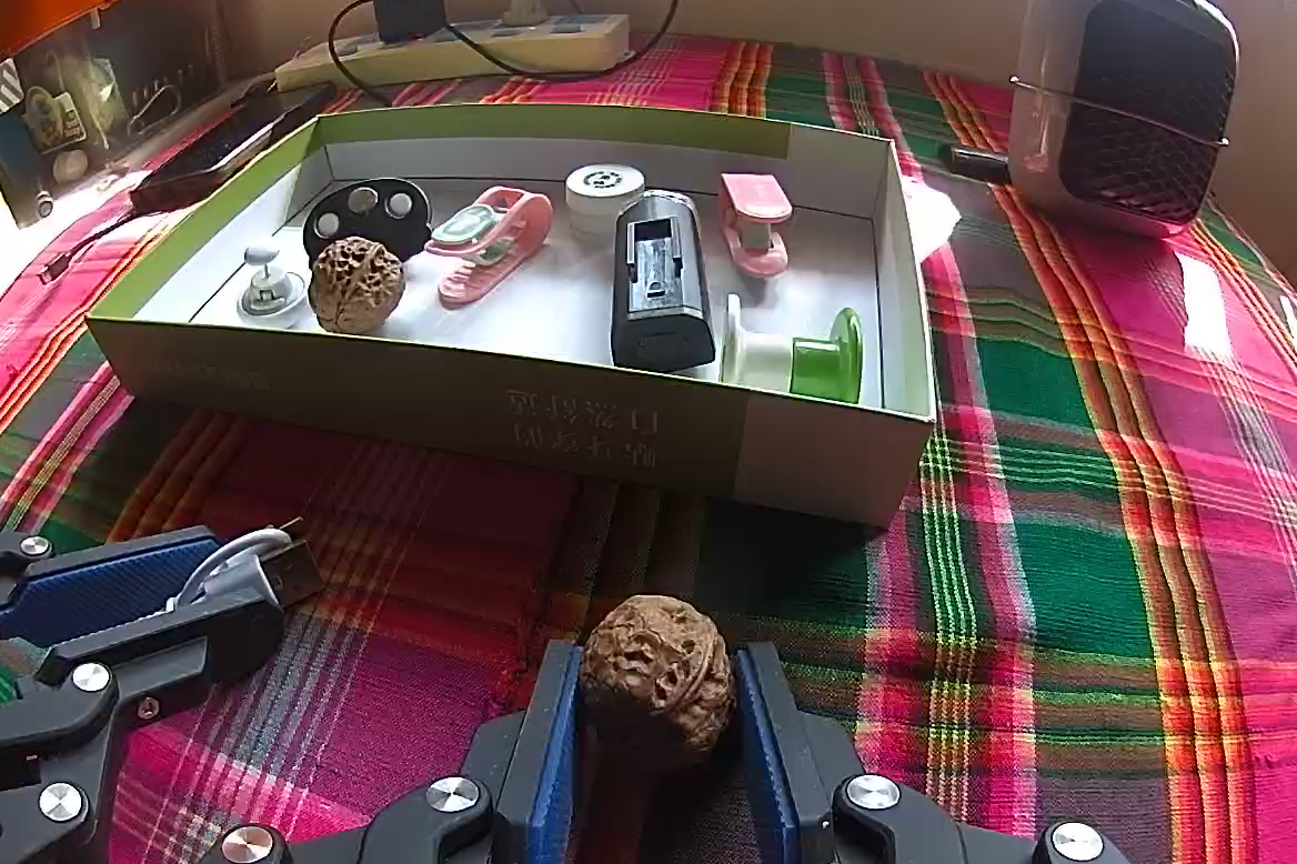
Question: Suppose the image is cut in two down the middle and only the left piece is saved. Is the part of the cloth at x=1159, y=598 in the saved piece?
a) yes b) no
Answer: b

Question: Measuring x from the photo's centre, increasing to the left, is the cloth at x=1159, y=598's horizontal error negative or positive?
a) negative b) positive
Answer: a

